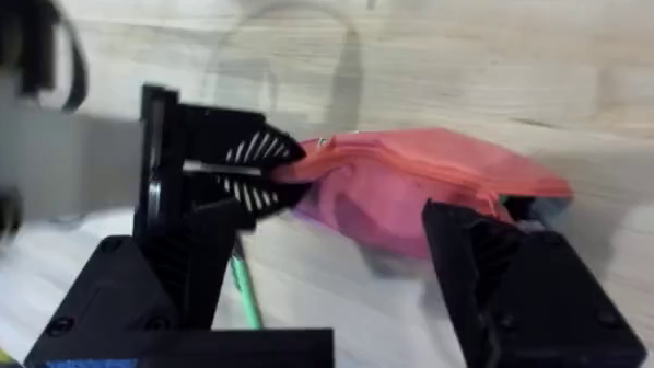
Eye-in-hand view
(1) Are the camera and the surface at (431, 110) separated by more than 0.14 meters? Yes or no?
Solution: Yes
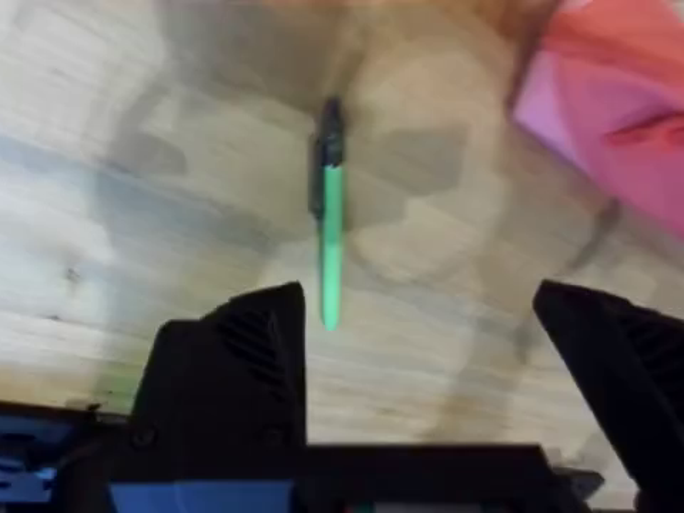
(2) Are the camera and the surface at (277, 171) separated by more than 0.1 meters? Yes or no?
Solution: Yes
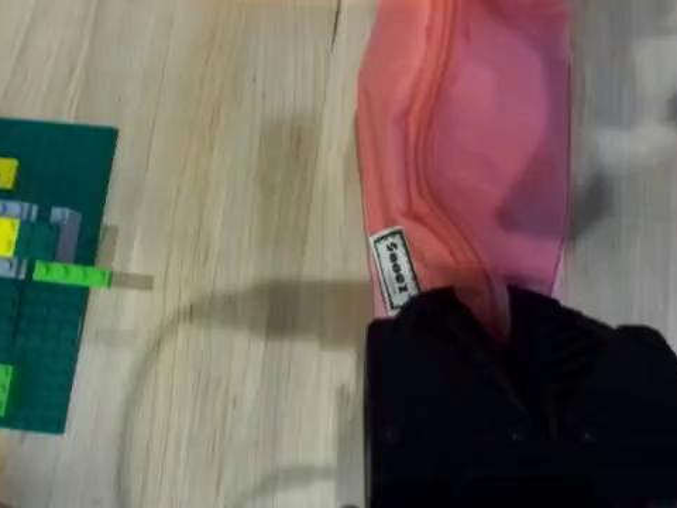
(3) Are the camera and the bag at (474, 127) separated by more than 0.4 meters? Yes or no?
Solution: No
